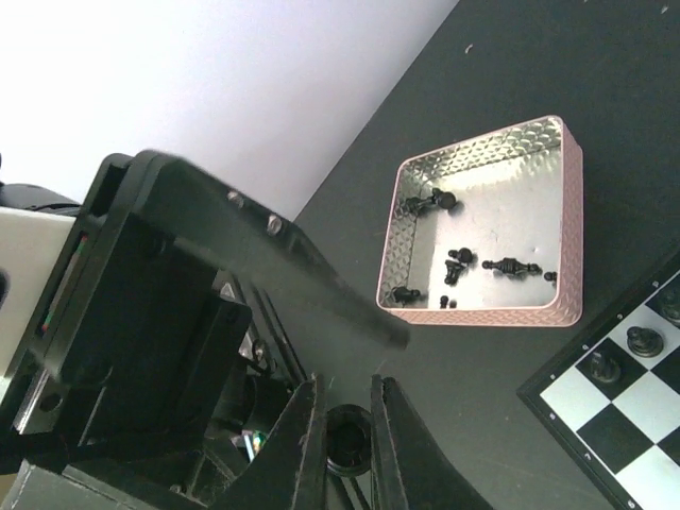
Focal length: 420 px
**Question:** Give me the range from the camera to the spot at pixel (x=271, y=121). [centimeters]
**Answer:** 63.6 cm.

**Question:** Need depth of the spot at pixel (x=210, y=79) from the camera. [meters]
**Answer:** 0.572 m.

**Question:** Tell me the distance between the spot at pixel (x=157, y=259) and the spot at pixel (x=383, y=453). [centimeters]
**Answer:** 9.4 cm.

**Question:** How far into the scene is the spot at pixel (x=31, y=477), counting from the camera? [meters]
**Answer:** 0.108 m.

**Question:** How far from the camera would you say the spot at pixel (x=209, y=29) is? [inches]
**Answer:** 21.2 in.

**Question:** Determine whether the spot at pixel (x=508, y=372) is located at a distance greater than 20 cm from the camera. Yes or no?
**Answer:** Yes.

